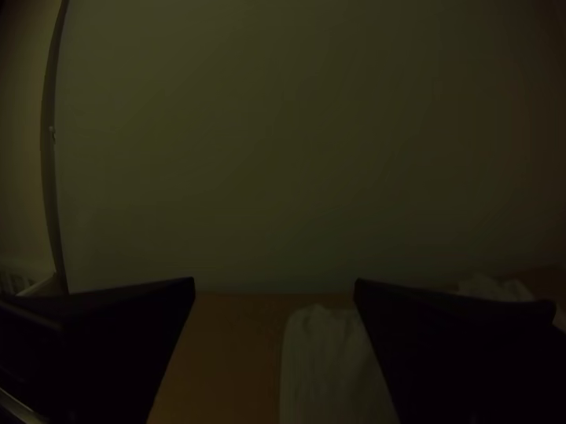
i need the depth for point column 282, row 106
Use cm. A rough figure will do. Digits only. 50
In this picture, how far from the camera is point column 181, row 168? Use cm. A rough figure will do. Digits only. 52
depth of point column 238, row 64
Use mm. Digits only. 475
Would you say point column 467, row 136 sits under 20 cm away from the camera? nope
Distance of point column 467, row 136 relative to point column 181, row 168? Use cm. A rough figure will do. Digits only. 66
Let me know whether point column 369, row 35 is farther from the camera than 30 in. nope
